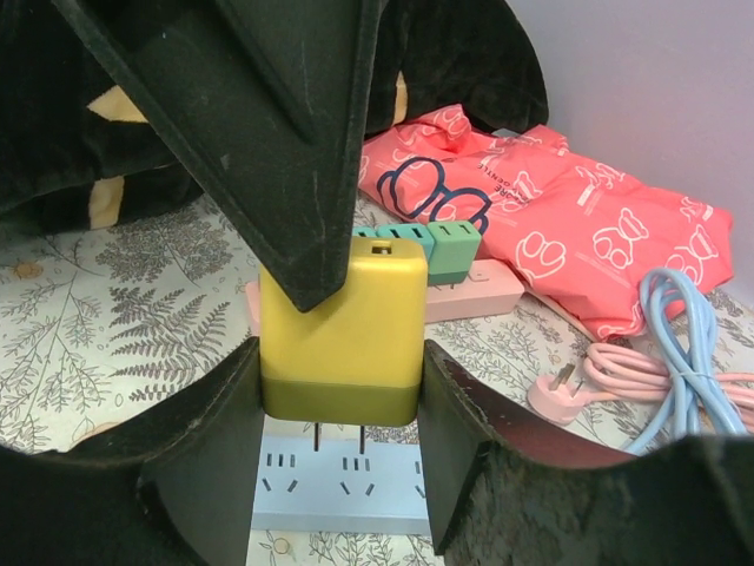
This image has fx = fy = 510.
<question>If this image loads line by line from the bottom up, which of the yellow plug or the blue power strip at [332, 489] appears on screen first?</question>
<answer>the blue power strip</answer>
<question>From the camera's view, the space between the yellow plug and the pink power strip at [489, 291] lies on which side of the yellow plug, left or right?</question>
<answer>right</answer>
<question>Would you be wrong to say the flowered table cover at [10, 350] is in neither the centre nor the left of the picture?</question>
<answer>yes</answer>
